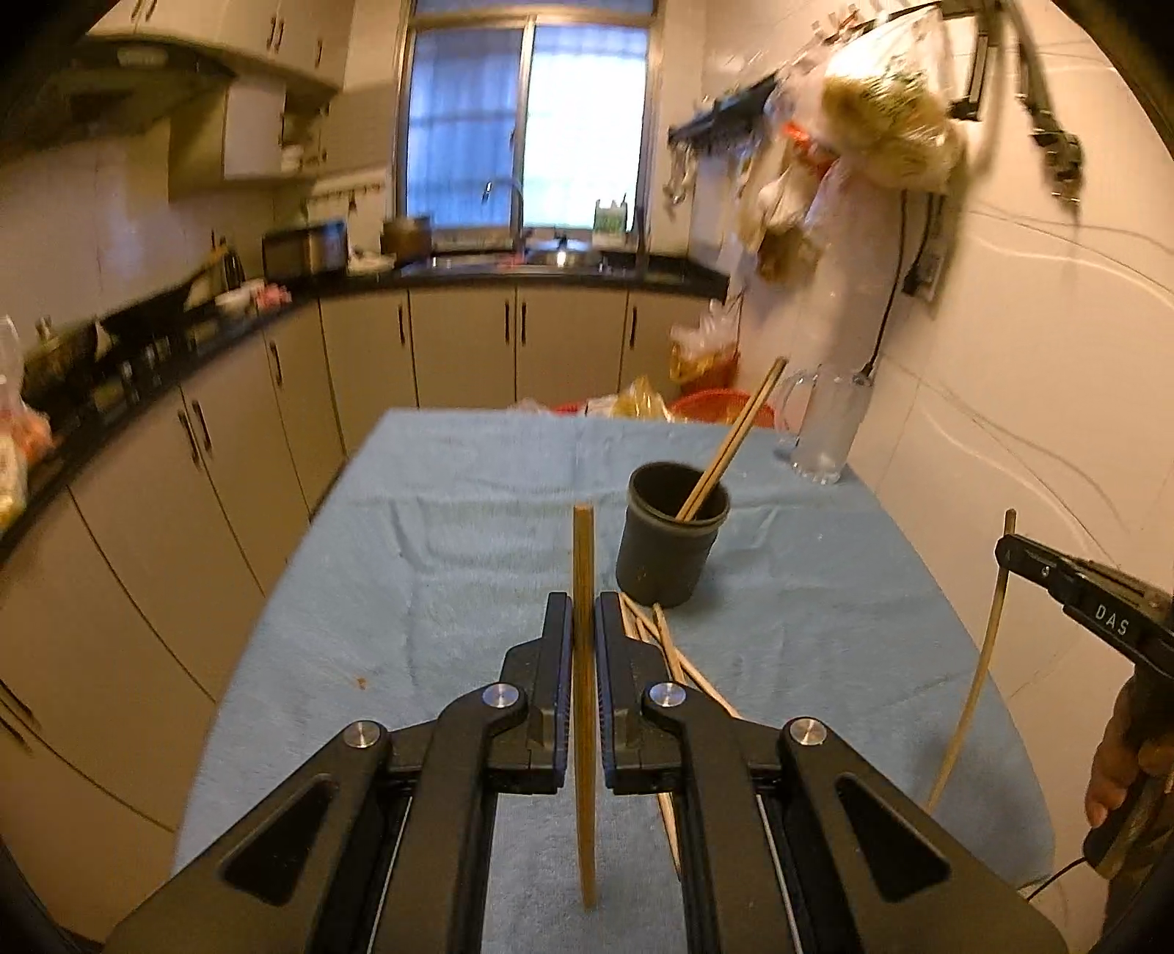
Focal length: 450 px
Could you tell me whether the black cylindrical holder would fit into a gap 3.9 inches wide?
yes

What distance is the red basket @ (719, 405) from the camera at?
approx. 40.9 inches

Compute the real length of the black cylindrical holder.
approx. 4.7 inches

How far is the black cylindrical holder from me, looking through this camera?
approx. 13.2 inches

